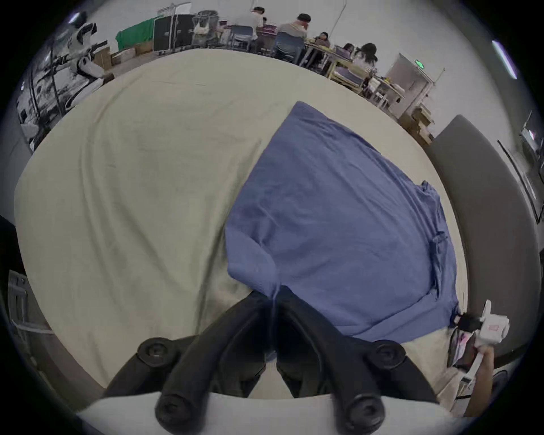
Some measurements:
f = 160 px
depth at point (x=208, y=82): 0.354m
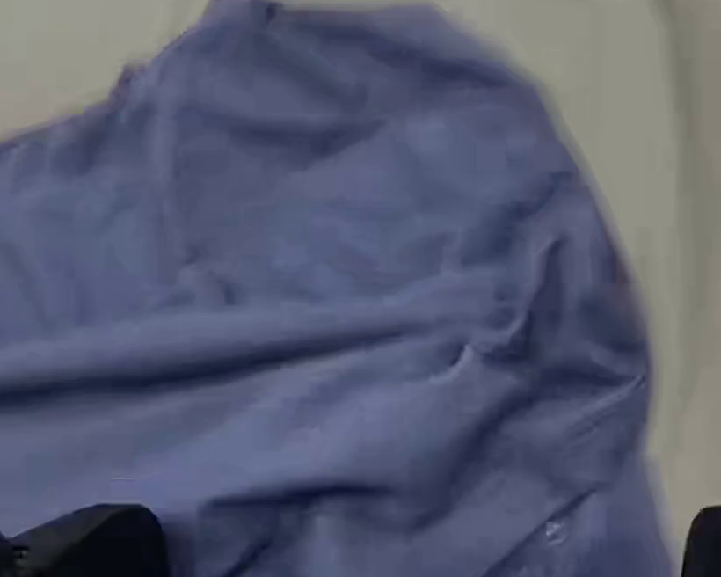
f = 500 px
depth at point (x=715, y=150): 0.191m
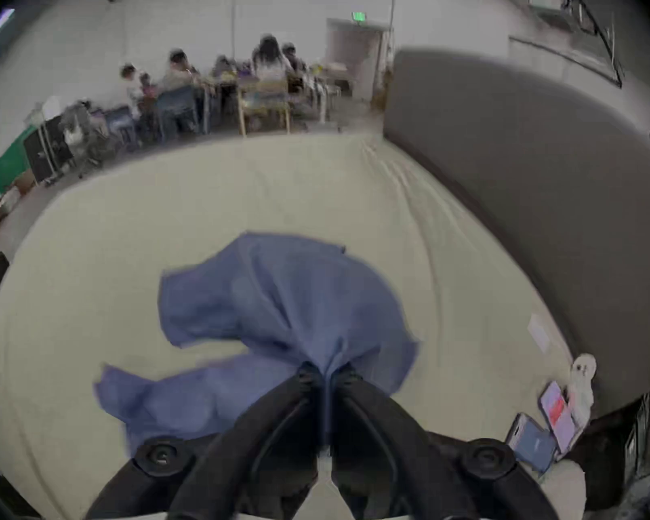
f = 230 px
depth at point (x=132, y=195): 0.583m
